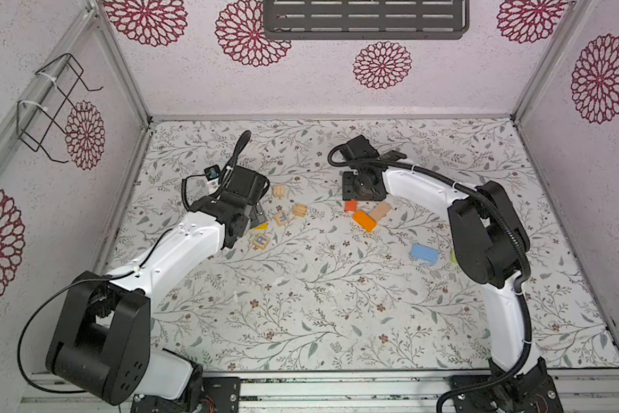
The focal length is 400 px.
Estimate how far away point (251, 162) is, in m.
1.135
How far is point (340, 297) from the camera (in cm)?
88.5
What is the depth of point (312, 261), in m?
0.938
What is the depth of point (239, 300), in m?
0.879
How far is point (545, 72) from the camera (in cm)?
112.3
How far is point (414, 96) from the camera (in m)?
1.238
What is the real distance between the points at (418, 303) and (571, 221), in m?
0.511
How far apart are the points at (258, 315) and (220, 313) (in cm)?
8.3
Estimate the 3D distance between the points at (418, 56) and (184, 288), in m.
0.866
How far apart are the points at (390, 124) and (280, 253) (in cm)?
53.5
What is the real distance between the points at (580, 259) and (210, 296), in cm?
91.0
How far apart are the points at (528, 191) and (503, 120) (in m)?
0.273
